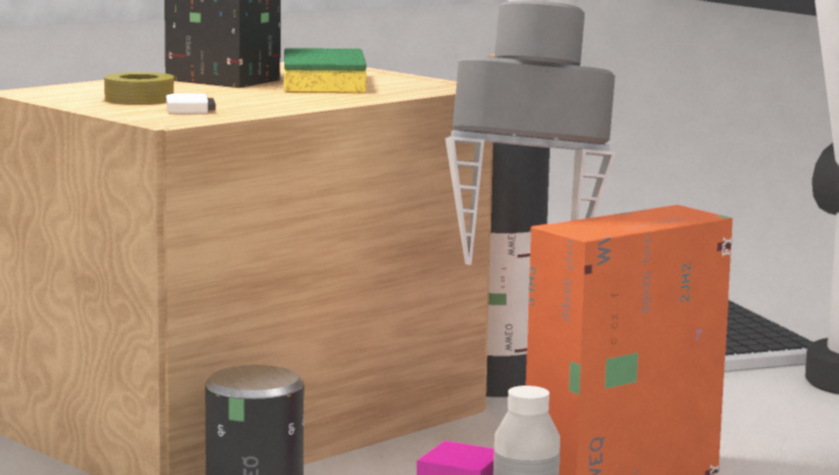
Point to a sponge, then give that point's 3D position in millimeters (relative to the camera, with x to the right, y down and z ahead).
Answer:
[325,70], at (-80, -141, 1606)

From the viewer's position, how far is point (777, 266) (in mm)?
2291

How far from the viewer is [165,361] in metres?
1.451

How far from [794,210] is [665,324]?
117.6cm

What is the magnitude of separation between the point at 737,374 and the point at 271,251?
0.559 meters

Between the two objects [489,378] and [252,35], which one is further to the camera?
[489,378]

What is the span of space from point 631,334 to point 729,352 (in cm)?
41.0

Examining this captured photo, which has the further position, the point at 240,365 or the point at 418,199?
the point at 418,199

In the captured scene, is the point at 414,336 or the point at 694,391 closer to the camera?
the point at 694,391

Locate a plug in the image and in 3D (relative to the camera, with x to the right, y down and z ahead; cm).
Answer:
(189, 103), at (-17.9, -10.4, 148.4)

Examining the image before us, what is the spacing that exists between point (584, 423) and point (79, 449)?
411 millimetres

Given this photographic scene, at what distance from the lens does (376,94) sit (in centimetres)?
160.8

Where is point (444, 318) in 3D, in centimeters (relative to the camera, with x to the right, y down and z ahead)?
(2.2, 7.0, 165.8)

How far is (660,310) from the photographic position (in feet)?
4.886

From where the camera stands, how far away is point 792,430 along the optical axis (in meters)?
1.679

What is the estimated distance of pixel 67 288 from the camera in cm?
152.2

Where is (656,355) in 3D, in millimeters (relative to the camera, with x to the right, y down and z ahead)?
(186, 93, 1496)

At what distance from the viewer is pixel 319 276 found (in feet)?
5.066

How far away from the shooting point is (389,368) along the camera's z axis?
1.620 metres
